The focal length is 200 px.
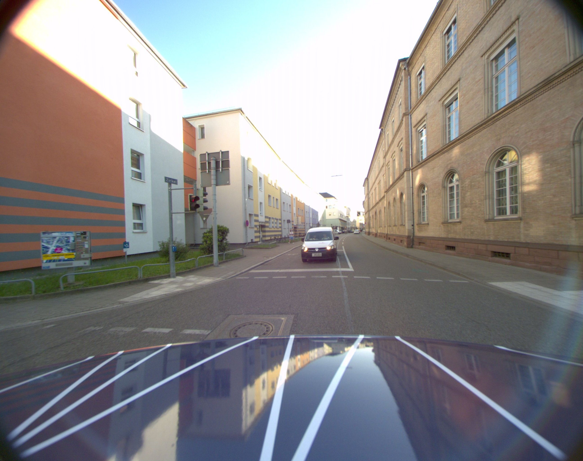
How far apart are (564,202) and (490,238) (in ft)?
9.33

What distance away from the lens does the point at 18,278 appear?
6.47 metres

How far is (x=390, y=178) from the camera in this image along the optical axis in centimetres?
2324

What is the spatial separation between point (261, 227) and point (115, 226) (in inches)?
573

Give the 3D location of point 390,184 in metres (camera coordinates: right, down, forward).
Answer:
(11.13, -5.48, 23.22)

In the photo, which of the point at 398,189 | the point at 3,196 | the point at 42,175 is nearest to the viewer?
the point at 3,196

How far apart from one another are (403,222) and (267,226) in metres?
14.2

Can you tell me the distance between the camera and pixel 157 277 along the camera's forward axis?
24.0ft

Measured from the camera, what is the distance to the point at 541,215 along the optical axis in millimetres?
6604

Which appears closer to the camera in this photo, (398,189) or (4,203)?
(4,203)

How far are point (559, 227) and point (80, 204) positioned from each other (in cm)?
1665

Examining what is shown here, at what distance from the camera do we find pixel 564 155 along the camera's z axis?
5.97 meters

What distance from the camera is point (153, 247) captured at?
11773 mm

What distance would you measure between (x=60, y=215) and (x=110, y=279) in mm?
3325

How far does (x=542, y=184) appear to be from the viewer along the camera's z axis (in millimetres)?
6580

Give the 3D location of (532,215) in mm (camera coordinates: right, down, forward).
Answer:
(8078, -595, 6890)

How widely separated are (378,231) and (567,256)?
30045mm

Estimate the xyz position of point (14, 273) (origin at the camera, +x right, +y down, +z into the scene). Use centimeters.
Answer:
(-868, 127, 639)

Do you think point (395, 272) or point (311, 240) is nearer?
point (395, 272)

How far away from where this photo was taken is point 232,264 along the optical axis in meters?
10.8

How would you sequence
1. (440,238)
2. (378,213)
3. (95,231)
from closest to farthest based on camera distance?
(95,231), (440,238), (378,213)

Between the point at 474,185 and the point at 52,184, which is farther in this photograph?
the point at 474,185

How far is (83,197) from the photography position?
27.2 ft
